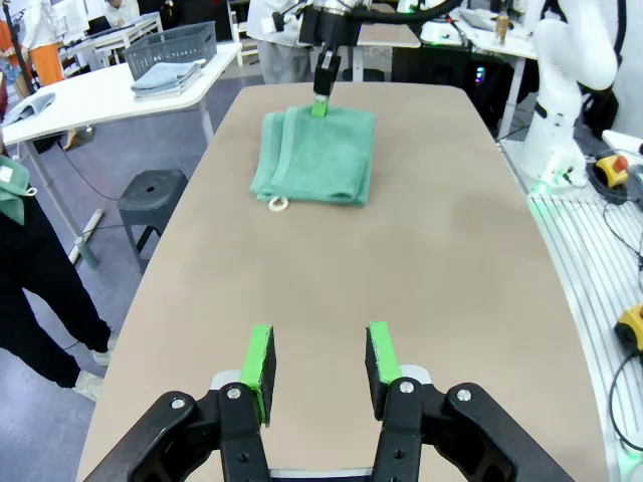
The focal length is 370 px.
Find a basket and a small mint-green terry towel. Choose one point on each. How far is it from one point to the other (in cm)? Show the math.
Basket: at (191, 42), depth ≈ 102.3 cm
Small mint-green terry towel: at (315, 158), depth ≈ 58.5 cm
Gap in the image plane ≈ 67.6 cm
Depth gap = 102.3 - 58.5 = 43.8 cm
Total distance = √(gap in the image plane² + depth gap²) = √(67.6² + 43.8²) = 80.5 cm
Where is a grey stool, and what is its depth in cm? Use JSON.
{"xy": [148, 201], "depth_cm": 133.9}
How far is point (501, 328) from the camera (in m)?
0.40
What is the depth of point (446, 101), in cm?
81.3
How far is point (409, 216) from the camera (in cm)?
54.1
